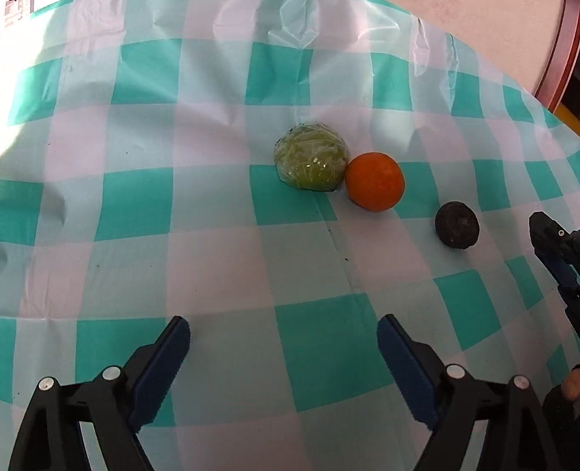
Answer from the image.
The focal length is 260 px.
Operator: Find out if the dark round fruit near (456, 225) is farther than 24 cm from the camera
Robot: no
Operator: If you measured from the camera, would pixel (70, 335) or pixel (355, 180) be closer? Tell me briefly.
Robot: Closer: pixel (70, 335)
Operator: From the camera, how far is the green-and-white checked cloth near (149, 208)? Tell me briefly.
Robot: Estimated at 15.9 cm.
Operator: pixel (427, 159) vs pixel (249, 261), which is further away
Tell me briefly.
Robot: Farther: pixel (427, 159)
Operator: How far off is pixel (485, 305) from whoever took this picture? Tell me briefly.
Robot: Roughly 15.5 cm.
